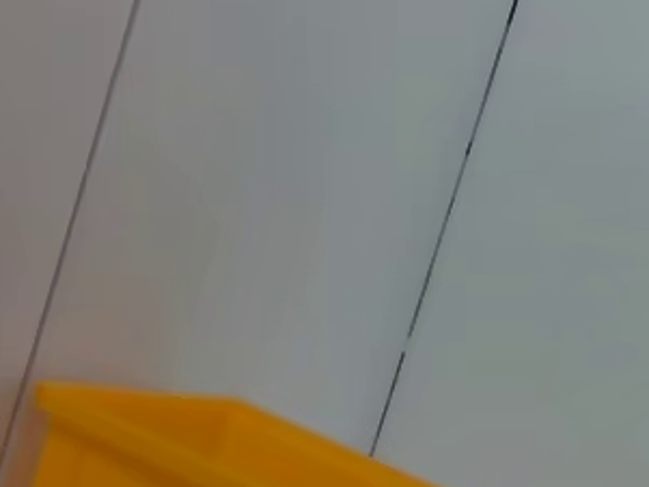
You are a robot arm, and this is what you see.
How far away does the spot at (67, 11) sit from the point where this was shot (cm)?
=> The depth is 57.7 centimeters.
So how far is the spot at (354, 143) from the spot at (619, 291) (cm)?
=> I'd say 23.1 centimeters.
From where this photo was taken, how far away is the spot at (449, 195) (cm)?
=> Depth: 97.2 centimeters.
